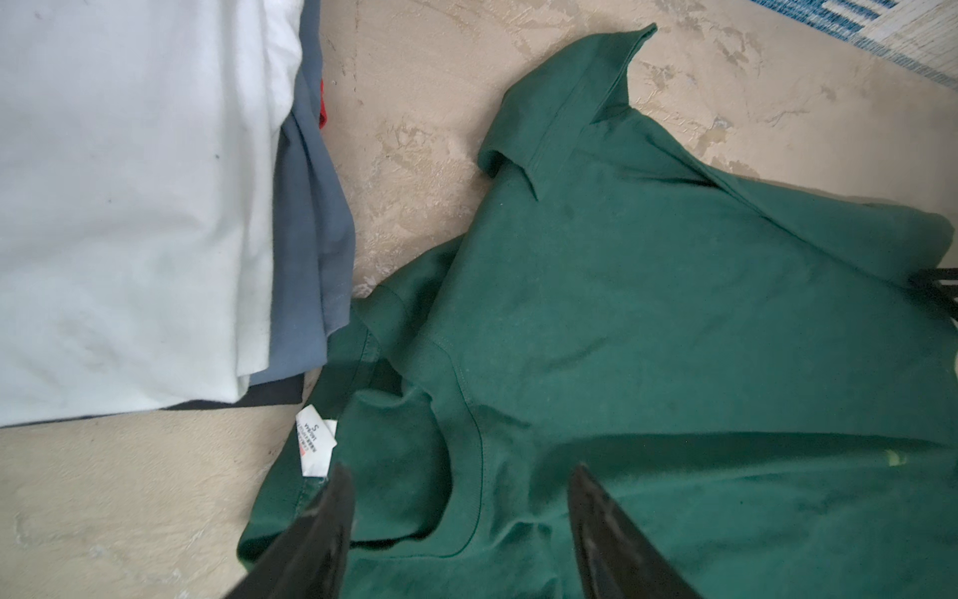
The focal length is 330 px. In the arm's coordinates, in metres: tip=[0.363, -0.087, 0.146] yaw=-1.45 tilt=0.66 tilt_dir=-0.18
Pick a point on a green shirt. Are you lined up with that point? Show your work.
Green shirt: pixel (674, 311)
Spot straight below the gripper: (413, 408)
Offset right in the picture ≈ 0.212 m
Offset up in the picture ≈ 0.064 m
Picture right, in the arm's axes = (cos(yaw), sin(yaw)) = (cos(-1.45), sin(-1.45)) = (0.121, -0.993)
Picture up, in the arm's axes = (-sin(yaw), cos(yaw)) = (0.993, 0.121)
Move = offset right * picture right + offset up * picture up = 0.212 * (0.121, -0.993) + 0.064 * (0.993, 0.121) = (0.089, -0.203) m
Goal = tip + move = (0.363, -0.087) + (0.089, -0.203) = (0.452, -0.290) m
Distance to move = sqrt(0.089^2 + (-0.203)^2) = 0.222 m
Lined up (within 0.02 m)? 0.222 >= 0.02, so no
